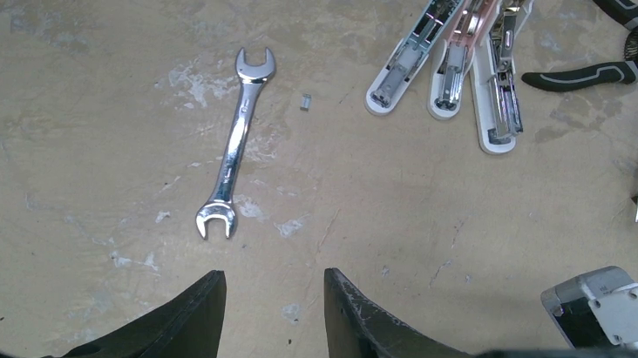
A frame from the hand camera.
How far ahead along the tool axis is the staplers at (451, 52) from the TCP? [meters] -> 0.234 m
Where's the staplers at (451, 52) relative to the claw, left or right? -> right
